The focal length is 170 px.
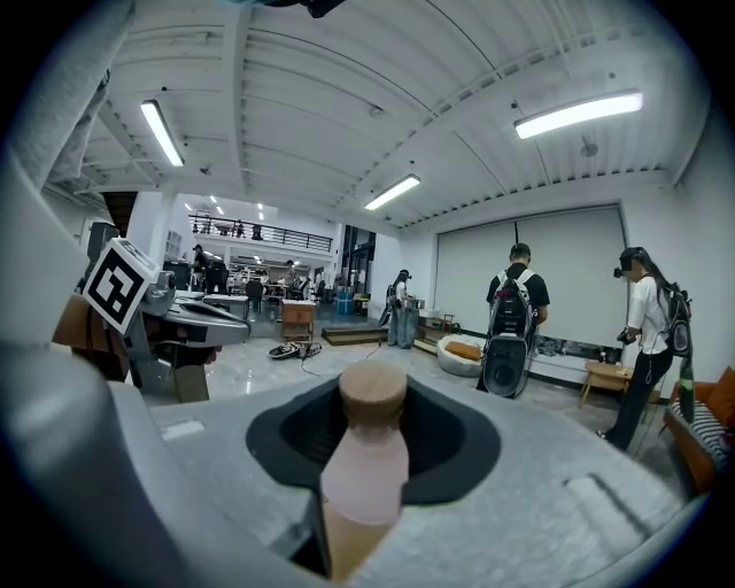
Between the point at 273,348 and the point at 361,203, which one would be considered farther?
the point at 361,203

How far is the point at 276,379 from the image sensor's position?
70.29 inches

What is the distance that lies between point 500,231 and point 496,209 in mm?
437

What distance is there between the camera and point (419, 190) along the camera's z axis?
9.296ft

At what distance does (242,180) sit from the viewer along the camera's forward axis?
2.29 m

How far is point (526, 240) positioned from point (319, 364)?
4.07m

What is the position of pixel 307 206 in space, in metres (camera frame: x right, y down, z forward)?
(-1.452, -1.880, 3.510)

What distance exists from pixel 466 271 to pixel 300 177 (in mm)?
3787

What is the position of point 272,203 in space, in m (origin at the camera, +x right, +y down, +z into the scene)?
(-2.116, -1.834, 3.150)

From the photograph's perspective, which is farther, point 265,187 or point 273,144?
point 265,187

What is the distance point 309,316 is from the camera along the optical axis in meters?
3.42

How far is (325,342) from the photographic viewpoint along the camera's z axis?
3477mm

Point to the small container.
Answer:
(364, 465)

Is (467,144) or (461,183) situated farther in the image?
(461,183)

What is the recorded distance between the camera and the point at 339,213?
12.851 ft

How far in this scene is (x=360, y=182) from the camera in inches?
107.25

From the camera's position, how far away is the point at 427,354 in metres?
3.27

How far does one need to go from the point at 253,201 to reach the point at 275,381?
3.48 metres
